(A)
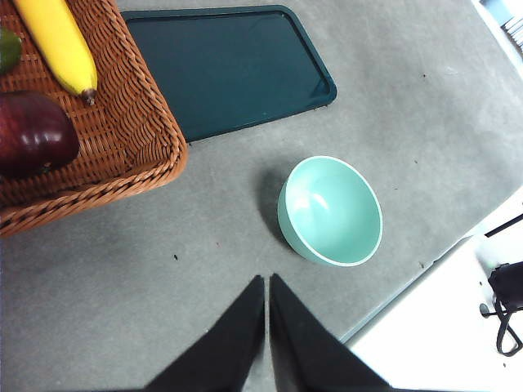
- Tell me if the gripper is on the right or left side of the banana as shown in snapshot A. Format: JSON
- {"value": "right"}
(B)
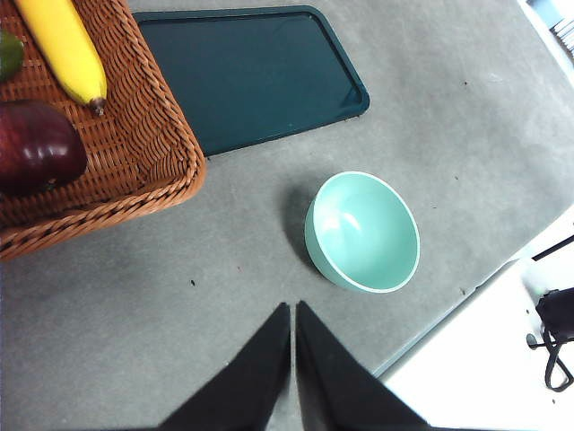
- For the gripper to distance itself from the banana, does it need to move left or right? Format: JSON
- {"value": "right"}
